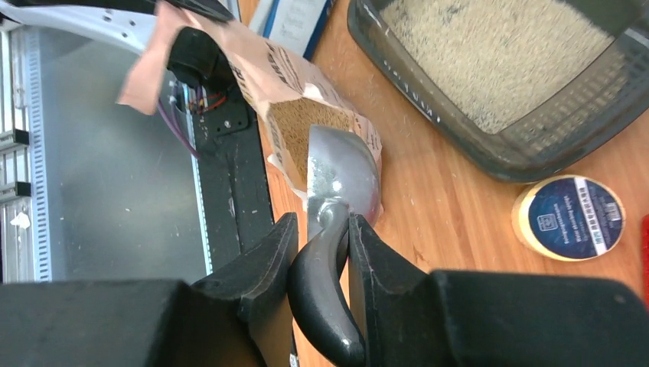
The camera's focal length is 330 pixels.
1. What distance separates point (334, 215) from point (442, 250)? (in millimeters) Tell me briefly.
The estimated distance from point (442, 250) to point (334, 215) is 353mm.
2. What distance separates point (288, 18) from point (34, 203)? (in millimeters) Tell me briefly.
The estimated distance from point (34, 203) to point (288, 18) is 621mm.
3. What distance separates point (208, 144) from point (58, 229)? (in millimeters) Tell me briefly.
The estimated distance from point (58, 229) to point (208, 144) is 360mm.
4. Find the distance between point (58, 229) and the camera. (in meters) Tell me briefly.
From the viewpoint of this photo, point (58, 229) is 0.629m away.
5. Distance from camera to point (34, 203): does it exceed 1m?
Nope.
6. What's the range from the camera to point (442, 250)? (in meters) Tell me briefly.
The camera sees point (442, 250) at a depth of 0.451m.
